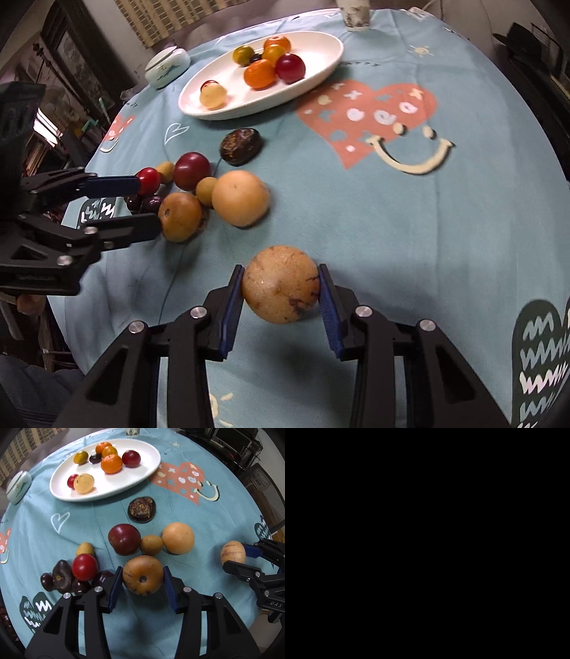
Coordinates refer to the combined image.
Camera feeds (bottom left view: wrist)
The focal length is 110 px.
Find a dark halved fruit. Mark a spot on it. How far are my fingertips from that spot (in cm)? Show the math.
Where the fingertips would meet: pixel (142, 569), depth ≈ 13.1 cm
Dark halved fruit: pixel (142, 509), depth ≈ 14.5 cm
Forward = object depth − fingertip depth = 14.5 − 13.1 = 1.4 cm
Right of the fingertips ≈ 0.0 cm
Down from the fingertips ≈ -7.7 cm
Distance = √(forward² + right² + down²) = √(1.4² + 0.0² + (-7.7)²) = 7.8 cm
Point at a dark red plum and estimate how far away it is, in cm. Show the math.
Pixel: (124, 539)
Opposite edges: (116, 525), (134, 553)
Size in pixels = √((134 − 116)² + (553 − 525)²) = 33 px
Physical size ≈ 3.9 cm
Distance = focal length × physical size ÷ size in pixels = 110 × 3.9 ÷ 33 = 13.0 cm
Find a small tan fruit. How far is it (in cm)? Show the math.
Pixel: (151, 544)
Opposite edges: (141, 543), (162, 547)
Size in pixels = √((162 − 141)² + (547 − 543)²) = 21 px
Physical size ≈ 2.7 cm
Distance = focal length × physical size ÷ size in pixels = 110 × 2.7 ÷ 21 = 14.1 cm
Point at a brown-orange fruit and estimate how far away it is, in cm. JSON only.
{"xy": [142, 575], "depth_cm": 10.4}
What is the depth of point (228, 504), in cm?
18.2
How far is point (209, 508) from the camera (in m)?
0.18
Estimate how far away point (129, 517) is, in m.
0.15
